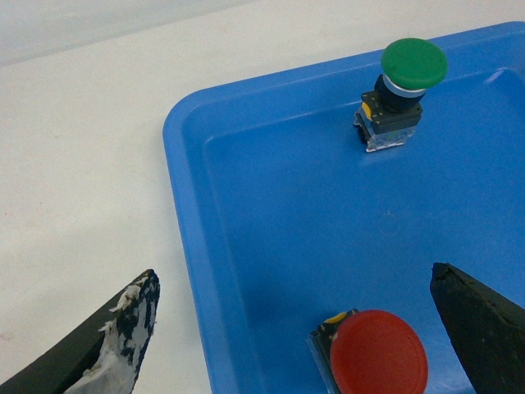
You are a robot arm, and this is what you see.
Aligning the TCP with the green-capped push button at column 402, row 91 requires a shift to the right.
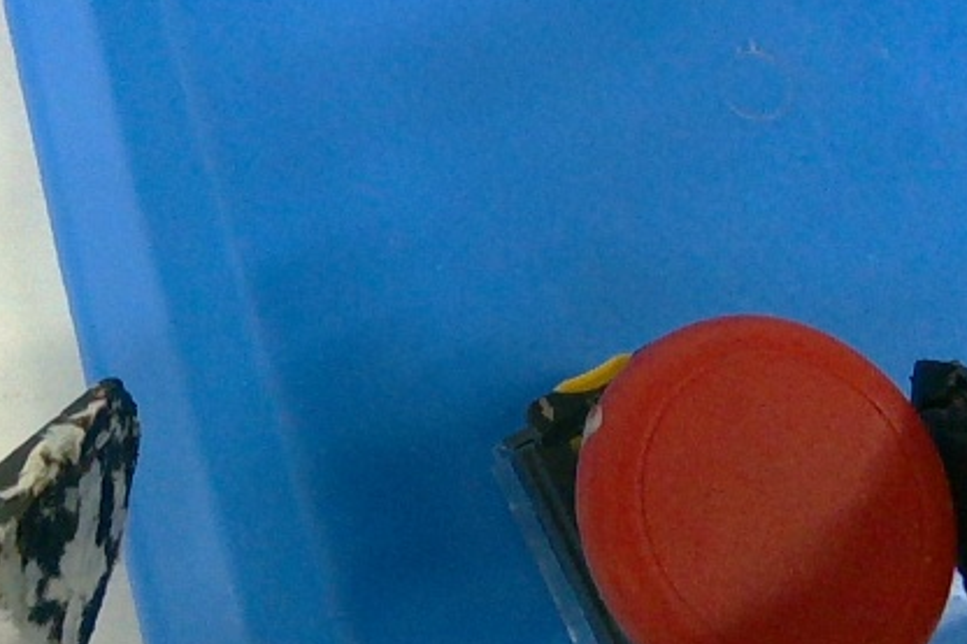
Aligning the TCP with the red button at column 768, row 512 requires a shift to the right.
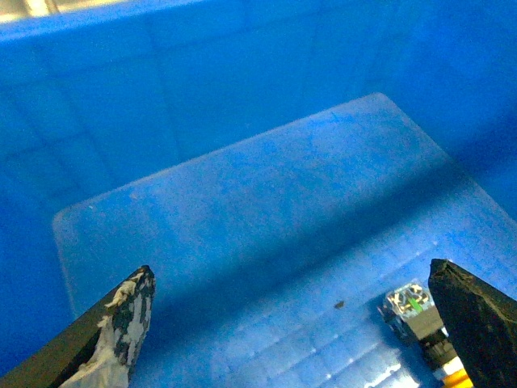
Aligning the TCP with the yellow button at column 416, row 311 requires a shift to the right.
